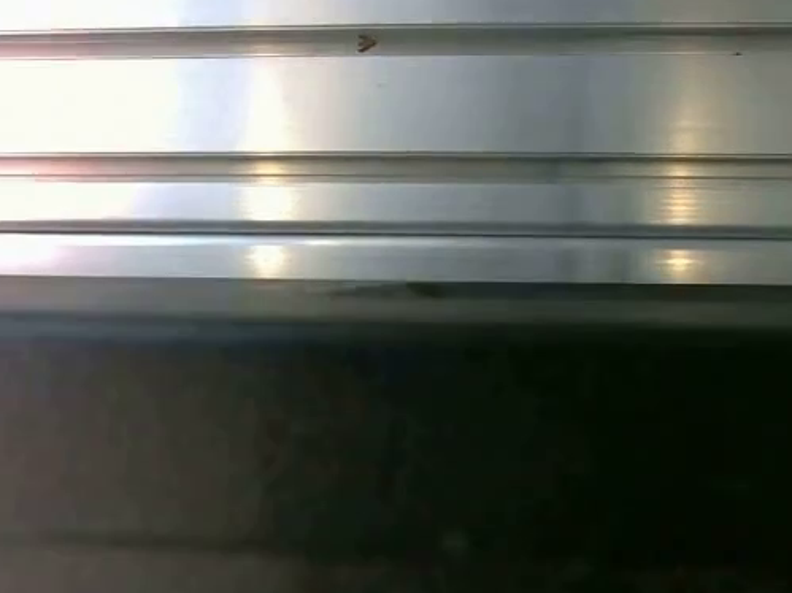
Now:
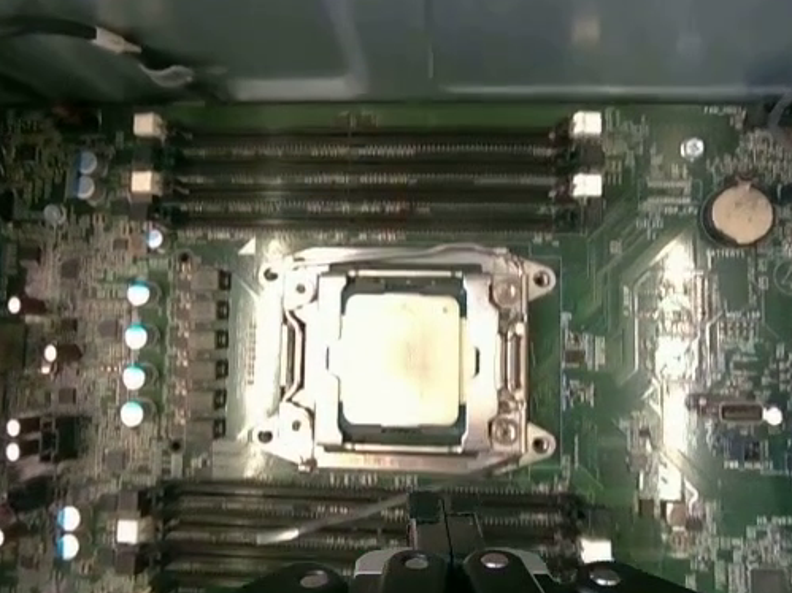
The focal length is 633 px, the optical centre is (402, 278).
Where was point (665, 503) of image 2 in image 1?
out of view
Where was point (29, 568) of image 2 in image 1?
out of view
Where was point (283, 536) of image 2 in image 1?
out of view
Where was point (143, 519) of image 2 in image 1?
out of view
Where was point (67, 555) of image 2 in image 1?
out of view
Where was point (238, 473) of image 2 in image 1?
out of view
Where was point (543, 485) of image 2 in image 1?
out of view
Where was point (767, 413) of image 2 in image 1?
out of view
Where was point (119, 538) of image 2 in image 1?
out of view
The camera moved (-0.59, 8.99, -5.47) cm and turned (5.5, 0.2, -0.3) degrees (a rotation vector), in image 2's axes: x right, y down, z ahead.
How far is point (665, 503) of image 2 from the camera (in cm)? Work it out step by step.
Same point in image 1: out of view, so can't triangulate
Depth ≈ 20.7 cm
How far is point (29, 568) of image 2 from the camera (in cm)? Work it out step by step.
Same point in image 1: out of view, so can't triangulate
Depth ≈ 21.8 cm
